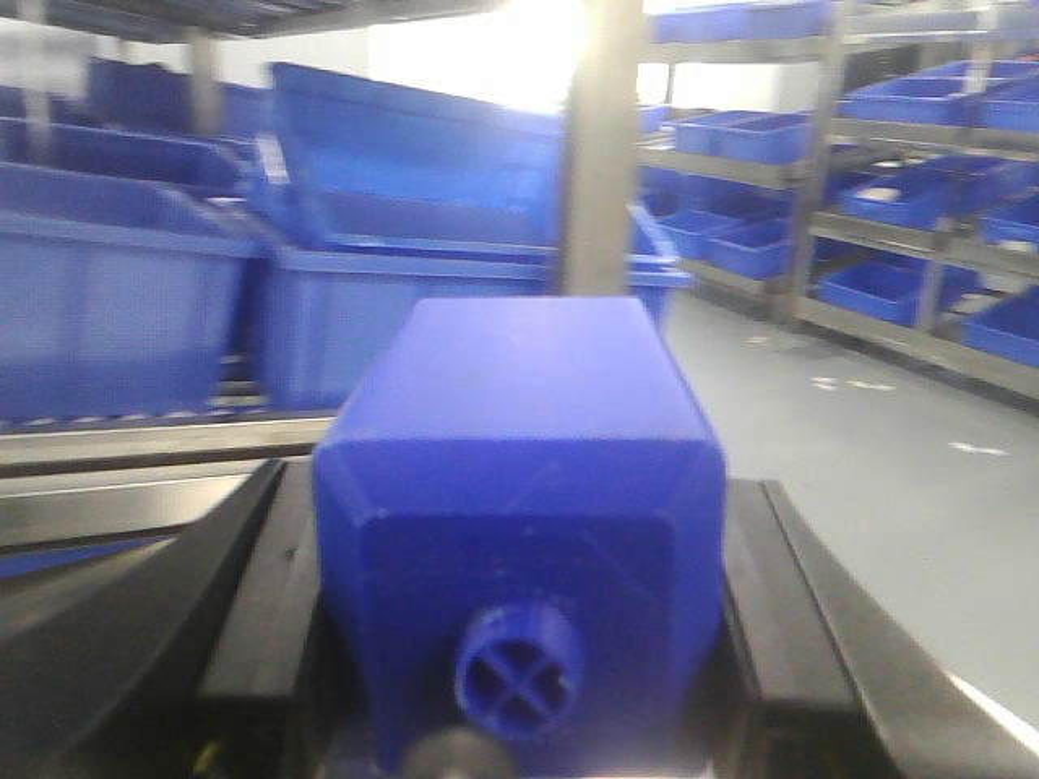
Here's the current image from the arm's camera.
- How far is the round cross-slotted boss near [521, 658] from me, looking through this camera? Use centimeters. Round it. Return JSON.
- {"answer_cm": 8}
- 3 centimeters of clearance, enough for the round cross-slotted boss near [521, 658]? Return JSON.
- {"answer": true}
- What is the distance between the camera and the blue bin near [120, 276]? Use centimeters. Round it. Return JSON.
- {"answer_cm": 65}
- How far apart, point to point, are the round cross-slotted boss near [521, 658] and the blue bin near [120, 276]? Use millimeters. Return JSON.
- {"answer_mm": 657}
